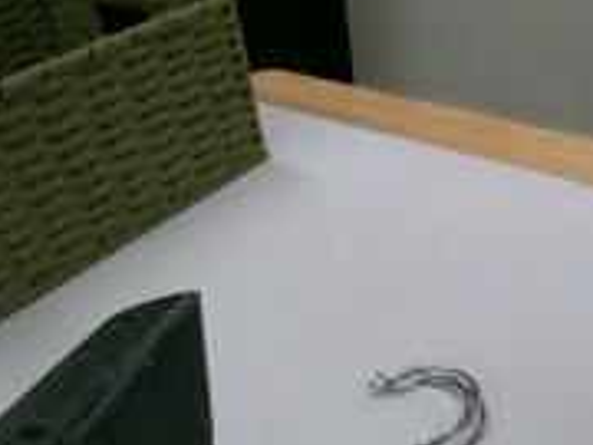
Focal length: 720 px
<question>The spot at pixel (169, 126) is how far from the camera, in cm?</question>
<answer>48</answer>
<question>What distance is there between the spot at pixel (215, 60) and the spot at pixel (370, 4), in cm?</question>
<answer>132</answer>
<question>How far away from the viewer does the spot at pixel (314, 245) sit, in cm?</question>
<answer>44</answer>
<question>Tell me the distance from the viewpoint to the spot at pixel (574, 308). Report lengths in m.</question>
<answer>0.35</answer>
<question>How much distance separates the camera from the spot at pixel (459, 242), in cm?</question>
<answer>41</answer>
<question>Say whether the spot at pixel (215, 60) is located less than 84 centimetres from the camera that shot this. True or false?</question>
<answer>True</answer>
